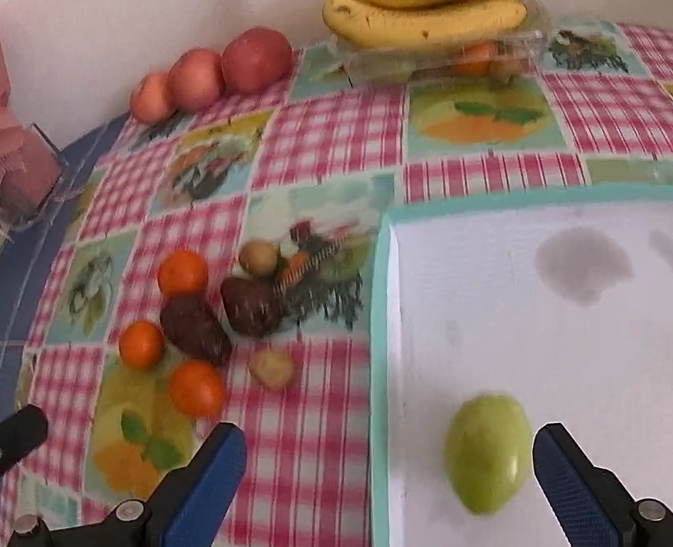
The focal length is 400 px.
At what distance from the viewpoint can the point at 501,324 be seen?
19.7 cm

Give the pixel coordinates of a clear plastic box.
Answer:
(455, 56)

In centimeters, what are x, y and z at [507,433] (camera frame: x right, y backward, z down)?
(6.7, -14.0, 6.3)

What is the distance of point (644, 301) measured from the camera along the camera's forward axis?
0.173m

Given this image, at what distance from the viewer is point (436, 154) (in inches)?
10.54

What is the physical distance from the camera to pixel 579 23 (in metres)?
0.325

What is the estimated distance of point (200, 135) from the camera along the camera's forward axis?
39.8 centimetres

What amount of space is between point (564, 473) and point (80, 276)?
438 millimetres

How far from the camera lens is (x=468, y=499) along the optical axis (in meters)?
0.139

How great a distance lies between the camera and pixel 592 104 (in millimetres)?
254

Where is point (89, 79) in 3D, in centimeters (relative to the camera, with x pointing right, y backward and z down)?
(-40.0, -49.8, -31.6)

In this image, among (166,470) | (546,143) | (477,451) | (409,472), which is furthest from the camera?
(546,143)

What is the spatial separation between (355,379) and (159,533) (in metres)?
0.159

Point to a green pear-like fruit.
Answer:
(488, 462)

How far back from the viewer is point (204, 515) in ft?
0.258

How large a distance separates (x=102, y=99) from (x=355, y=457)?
0.647 meters

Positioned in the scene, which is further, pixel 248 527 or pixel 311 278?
pixel 311 278

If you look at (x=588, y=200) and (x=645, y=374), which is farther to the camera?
(x=588, y=200)

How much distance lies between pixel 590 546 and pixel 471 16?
337 mm
